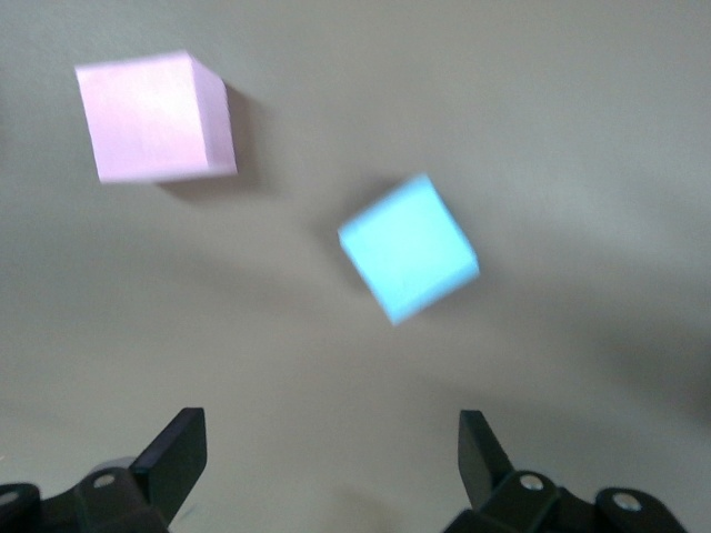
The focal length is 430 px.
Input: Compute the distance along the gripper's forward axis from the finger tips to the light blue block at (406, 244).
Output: Depth-wise, along the approach, the light blue block at (406, 244) lies in front of the fingers by 8.1 cm.
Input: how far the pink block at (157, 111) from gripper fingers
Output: The separation between the fingertips and the pink block at (157, 111) measures 18.8 cm.
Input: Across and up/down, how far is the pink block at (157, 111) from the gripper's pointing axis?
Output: The alignment correction needed for the pink block at (157, 111) in the gripper's frame is 9.8 cm left and 14.1 cm up.
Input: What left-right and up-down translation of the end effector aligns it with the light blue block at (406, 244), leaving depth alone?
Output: You point straight at the light blue block at (406, 244) after moving 3.6 cm right and 7.0 cm up.
